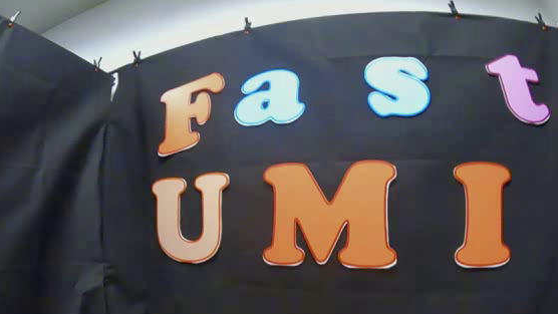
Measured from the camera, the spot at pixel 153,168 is 46 inches away.
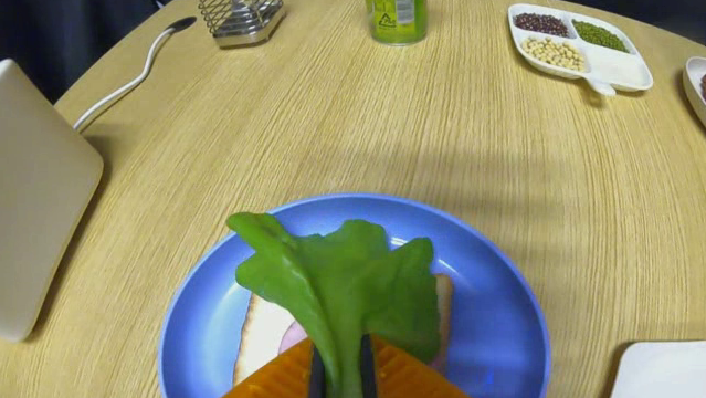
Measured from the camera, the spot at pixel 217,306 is 8 inches away.
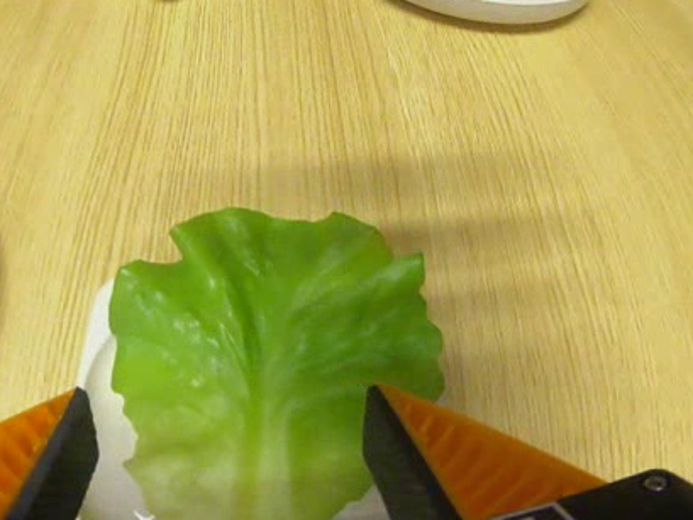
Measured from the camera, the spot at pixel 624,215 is 11 inches away.
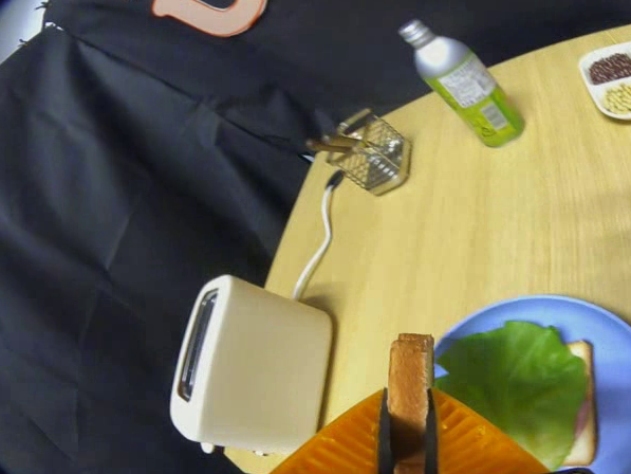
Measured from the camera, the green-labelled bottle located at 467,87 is 12 inches away.
